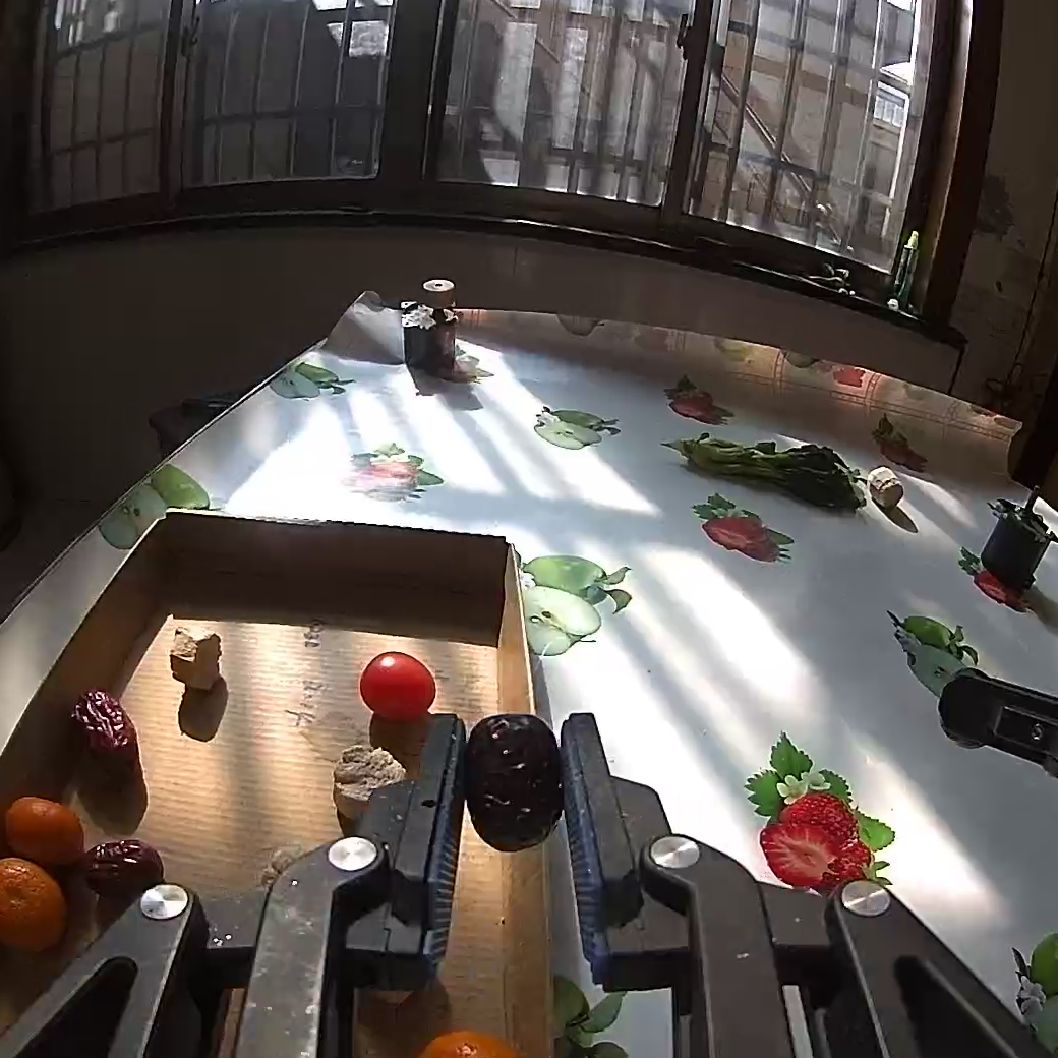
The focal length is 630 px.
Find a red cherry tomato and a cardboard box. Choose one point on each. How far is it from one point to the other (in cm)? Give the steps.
Red cherry tomato: pixel (395, 685), depth: about 25.6 cm
Cardboard box: pixel (304, 602), depth: about 32.0 cm
Offset in the image plane: about 6.9 cm
Depth offset = 32.0 - 25.6 = 6.4 cm
Distance = sqrt(offset in the image plane^2 + depth offset^2) = sqrt(6.9^2 + 6.4^2) = 9.4 cm
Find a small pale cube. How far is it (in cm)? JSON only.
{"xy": [197, 648], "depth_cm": 25.3}
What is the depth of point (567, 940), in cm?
19.6
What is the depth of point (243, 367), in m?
1.384
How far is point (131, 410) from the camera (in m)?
1.461
